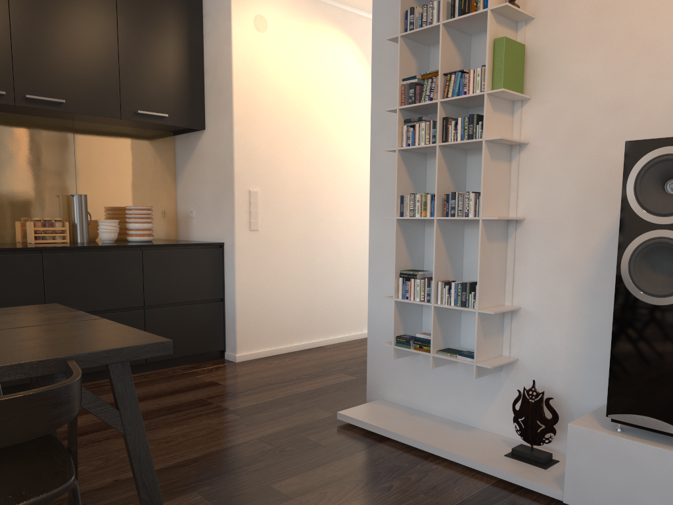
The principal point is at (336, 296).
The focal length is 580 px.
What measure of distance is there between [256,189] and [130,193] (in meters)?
1.03

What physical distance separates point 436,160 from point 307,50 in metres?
2.41

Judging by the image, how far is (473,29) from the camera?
2.60 metres

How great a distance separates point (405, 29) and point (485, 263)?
117 centimetres

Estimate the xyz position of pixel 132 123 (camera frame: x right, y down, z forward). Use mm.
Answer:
(-1516, -1279, 4316)

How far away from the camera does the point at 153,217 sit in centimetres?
468

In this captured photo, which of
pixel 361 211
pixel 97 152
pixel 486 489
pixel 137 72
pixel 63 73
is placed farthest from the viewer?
pixel 361 211

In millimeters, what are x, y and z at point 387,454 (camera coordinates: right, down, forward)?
(233, 723, 2664)

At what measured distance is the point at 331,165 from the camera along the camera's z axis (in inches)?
190

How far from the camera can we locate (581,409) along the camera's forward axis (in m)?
2.45

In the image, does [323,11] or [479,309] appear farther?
[323,11]

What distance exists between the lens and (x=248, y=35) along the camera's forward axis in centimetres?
414

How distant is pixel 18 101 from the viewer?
3.52 m

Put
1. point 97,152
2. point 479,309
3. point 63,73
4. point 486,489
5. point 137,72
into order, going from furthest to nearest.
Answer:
point 97,152, point 137,72, point 63,73, point 479,309, point 486,489

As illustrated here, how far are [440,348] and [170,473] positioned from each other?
1.33m

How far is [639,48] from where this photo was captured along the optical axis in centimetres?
217

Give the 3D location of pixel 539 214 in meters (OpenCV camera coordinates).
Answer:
(0.88, -0.36, 2.51)

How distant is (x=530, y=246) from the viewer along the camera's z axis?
101 inches

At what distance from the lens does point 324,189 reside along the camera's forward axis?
479cm

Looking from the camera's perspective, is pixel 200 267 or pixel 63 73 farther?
pixel 200 267

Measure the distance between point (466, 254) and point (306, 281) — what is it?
2138 mm

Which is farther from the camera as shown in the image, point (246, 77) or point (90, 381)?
point (246, 77)

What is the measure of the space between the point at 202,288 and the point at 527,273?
248cm
